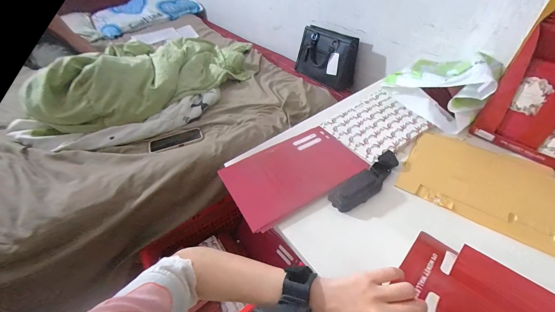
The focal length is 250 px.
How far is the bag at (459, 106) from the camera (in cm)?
64.1
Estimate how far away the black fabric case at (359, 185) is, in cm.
49.6
